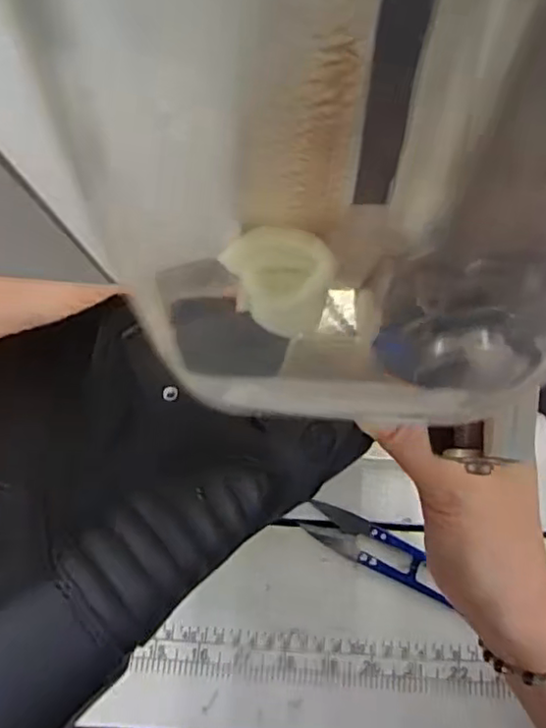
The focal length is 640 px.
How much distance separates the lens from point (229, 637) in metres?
0.401

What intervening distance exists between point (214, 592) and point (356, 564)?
8.9cm

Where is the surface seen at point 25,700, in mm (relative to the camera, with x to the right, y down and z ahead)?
(-69, 94, 190)

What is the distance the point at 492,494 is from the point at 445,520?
20 mm

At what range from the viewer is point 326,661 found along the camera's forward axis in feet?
1.290

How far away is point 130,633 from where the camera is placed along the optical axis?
0.669 ft

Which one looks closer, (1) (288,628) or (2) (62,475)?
(2) (62,475)

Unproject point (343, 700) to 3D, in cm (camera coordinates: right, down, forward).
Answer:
(4.2, 19.6, 38.6)

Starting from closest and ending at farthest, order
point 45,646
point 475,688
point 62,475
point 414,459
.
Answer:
point 45,646 → point 62,475 → point 414,459 → point 475,688

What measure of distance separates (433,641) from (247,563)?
0.400ft

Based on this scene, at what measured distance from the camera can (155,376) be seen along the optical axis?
0.784 feet

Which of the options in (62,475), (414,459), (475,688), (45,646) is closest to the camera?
(45,646)

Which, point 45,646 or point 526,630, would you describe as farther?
point 526,630

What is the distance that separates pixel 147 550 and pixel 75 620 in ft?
0.092

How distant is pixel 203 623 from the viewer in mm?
402

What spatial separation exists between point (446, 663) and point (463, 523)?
0.648 ft

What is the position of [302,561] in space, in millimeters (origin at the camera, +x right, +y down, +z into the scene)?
(19, 123, 409)

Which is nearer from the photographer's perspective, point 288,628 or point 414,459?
point 414,459

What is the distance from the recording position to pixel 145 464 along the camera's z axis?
22.1 centimetres

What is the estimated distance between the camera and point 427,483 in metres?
0.238

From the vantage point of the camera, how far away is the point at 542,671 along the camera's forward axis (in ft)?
0.882

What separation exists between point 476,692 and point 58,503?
0.961 ft

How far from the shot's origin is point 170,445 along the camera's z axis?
226 millimetres
